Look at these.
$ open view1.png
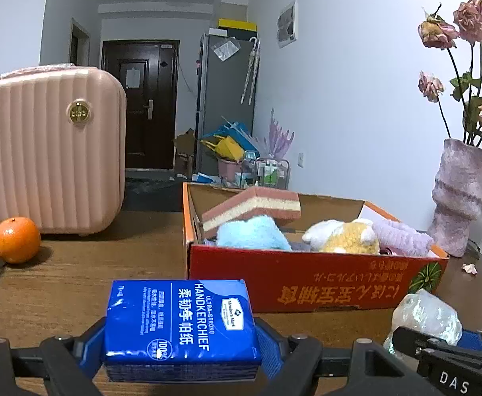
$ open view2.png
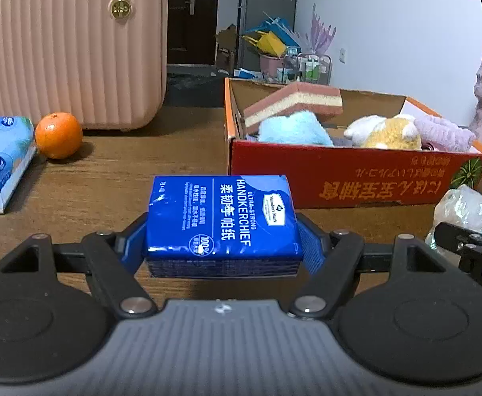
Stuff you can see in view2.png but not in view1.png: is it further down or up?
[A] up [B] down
B
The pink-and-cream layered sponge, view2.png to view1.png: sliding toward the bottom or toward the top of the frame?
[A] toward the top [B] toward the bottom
B
